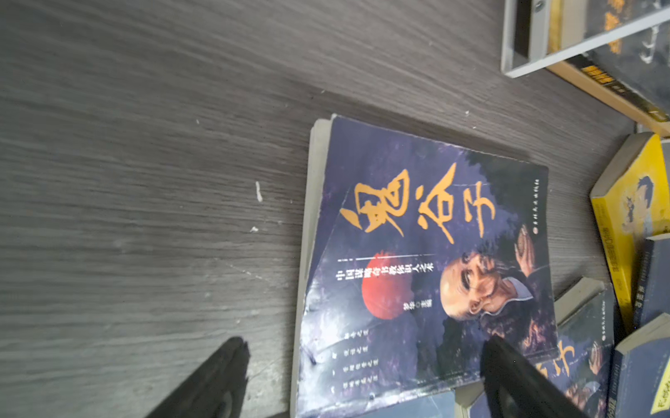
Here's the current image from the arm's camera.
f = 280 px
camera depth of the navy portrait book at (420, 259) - 172 mm.
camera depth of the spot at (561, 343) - 240 mm.
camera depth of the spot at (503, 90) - 217 mm.
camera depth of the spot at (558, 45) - 183 mm.
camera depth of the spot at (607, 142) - 293 mm.
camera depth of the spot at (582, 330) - 250 mm.
